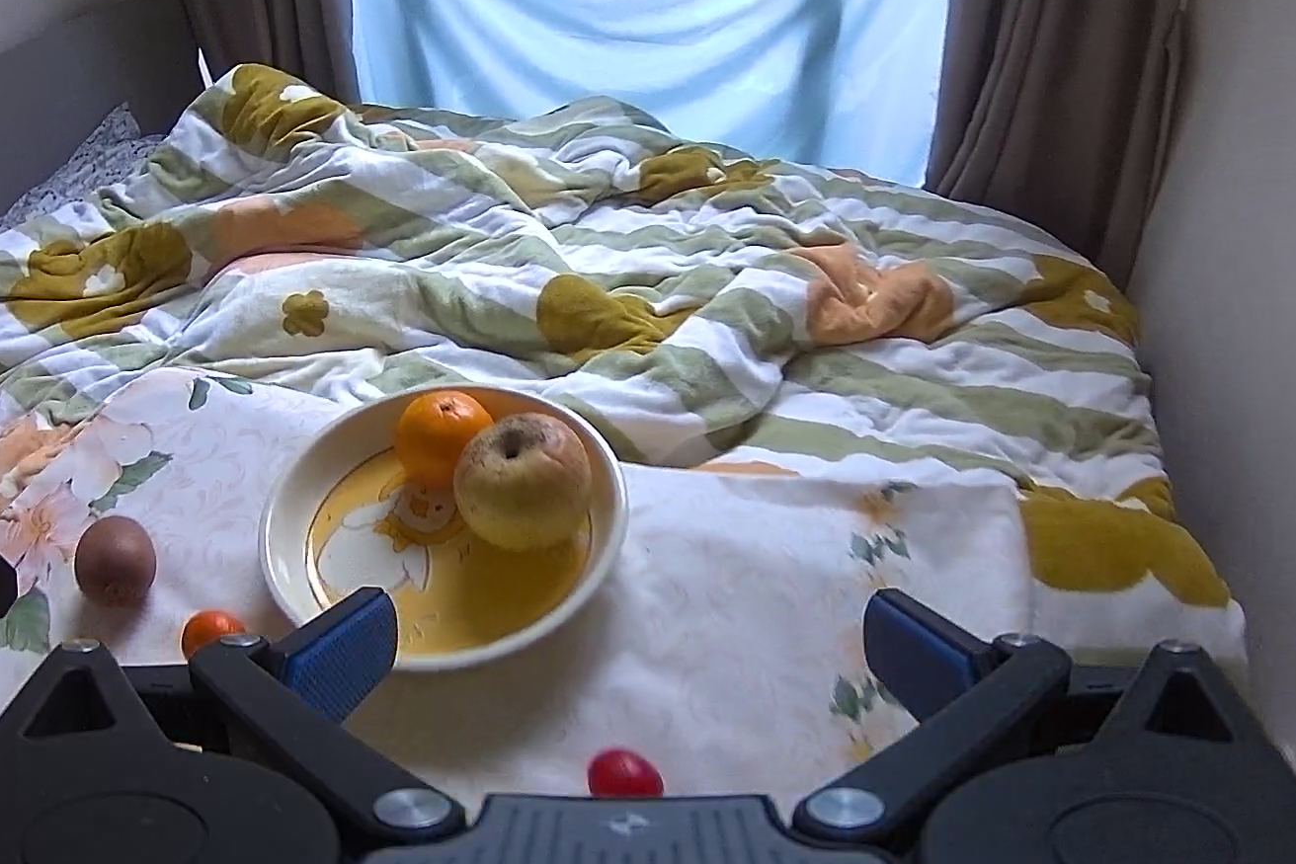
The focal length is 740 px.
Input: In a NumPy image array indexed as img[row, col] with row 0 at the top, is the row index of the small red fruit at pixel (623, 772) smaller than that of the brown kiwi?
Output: No
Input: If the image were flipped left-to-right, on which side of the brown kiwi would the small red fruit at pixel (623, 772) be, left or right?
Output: Left
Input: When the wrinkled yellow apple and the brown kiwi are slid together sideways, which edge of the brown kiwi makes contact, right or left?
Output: Right
